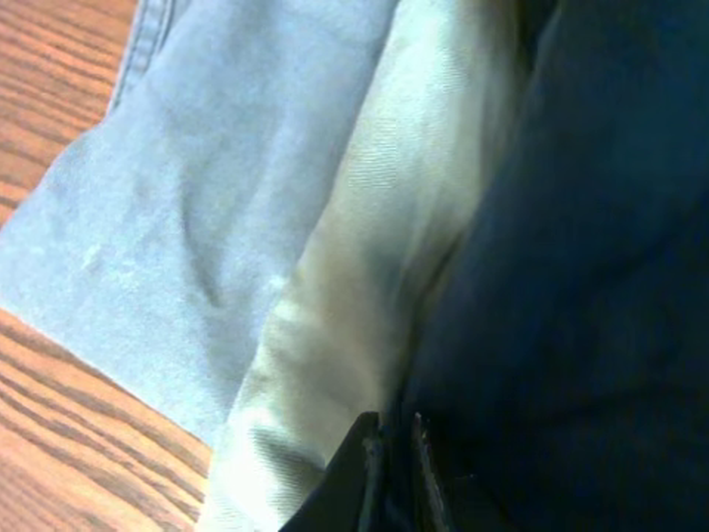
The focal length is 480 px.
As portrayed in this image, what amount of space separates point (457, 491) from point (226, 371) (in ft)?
0.227

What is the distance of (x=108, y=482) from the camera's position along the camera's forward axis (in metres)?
0.158

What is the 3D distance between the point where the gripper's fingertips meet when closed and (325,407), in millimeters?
16

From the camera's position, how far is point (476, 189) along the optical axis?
0.348 feet

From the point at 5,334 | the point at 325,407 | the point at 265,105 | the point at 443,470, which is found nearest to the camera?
the point at 443,470

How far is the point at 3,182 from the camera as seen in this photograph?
0.183m

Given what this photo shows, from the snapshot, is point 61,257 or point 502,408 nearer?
point 502,408

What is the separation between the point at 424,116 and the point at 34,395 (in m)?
0.157

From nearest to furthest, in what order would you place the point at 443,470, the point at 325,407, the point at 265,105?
the point at 443,470 → the point at 325,407 → the point at 265,105

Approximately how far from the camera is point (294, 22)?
0.401 ft

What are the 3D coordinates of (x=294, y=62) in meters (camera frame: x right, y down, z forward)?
(-0.014, -0.050, 0.120)

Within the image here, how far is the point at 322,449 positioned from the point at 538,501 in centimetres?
5.0

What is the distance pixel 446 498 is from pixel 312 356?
48 mm

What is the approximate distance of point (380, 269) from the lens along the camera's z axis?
103 millimetres

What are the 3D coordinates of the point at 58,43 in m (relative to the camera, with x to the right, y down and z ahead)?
(-0.107, -0.081, 0.184)

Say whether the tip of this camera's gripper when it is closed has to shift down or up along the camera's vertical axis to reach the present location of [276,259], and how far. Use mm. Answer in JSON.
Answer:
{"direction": "up", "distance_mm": 35}

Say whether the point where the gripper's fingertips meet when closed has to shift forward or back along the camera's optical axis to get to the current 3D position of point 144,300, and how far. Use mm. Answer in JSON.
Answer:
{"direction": "forward", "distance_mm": 27}

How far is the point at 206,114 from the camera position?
12.5 centimetres

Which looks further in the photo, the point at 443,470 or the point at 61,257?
the point at 61,257

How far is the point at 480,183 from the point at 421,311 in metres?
0.032

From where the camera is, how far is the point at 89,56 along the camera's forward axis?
181 millimetres

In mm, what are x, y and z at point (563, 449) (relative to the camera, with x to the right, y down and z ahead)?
(47, 42, 104)

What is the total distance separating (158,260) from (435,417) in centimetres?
7.5

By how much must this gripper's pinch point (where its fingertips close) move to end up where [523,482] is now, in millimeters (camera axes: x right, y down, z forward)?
(30, 15, 10)

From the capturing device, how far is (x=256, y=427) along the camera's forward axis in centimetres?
10.3

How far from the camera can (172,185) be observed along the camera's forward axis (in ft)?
0.401

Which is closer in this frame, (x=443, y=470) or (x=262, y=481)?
(x=443, y=470)
